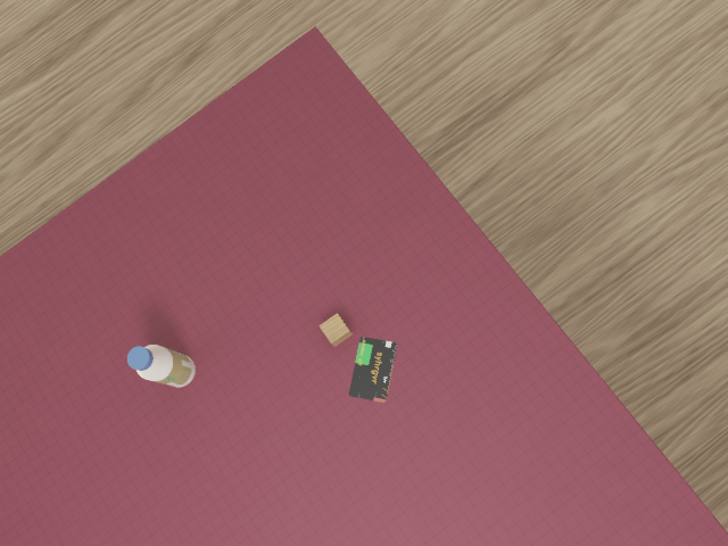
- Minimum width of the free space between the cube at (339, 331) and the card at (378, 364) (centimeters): 1.2
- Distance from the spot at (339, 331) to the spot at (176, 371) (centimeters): 23.0
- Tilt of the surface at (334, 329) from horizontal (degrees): 0
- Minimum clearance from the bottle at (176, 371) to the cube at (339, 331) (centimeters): 19.6
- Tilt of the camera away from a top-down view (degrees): 16
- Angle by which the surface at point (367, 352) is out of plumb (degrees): 90
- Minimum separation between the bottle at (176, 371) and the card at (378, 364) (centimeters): 22.9
